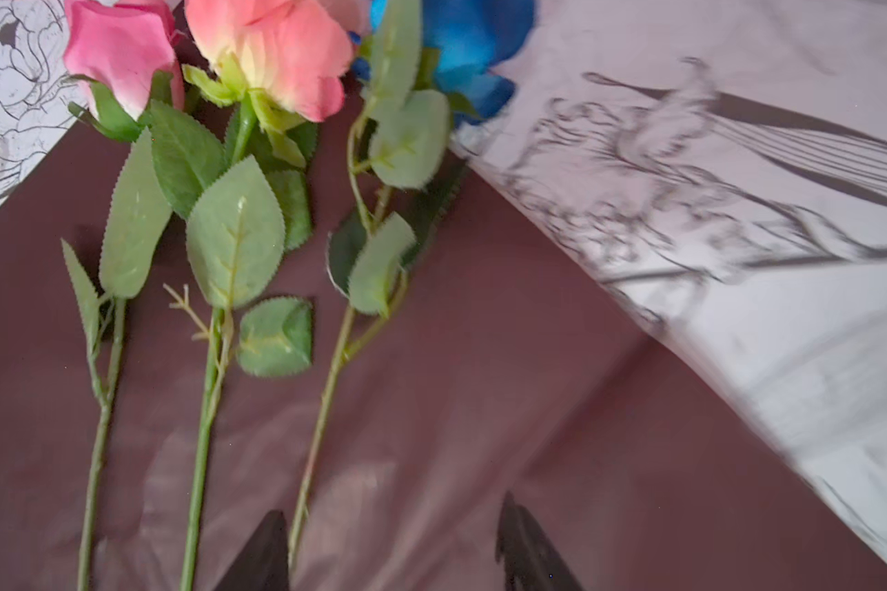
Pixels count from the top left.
**Robot self-check: advance 2.1 inches in gripper direction; still short of the blue rose near (x=476, y=14)?**
yes

**The blue rose near (x=476, y=14) - right of the hand or not?**
yes

**To point my fingers straight at the blue rose near (x=476, y=14), up or down in my image?**
Go up to aim at the blue rose near (x=476, y=14).

